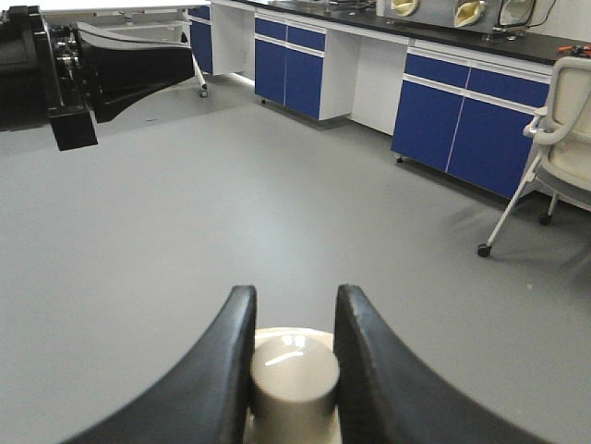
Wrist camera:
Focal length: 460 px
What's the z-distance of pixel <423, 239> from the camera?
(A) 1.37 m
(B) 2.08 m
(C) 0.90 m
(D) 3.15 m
B
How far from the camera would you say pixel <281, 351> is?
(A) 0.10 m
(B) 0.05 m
A
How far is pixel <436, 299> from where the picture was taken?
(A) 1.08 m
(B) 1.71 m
B
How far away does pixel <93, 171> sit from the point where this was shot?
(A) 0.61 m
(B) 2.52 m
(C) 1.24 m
B
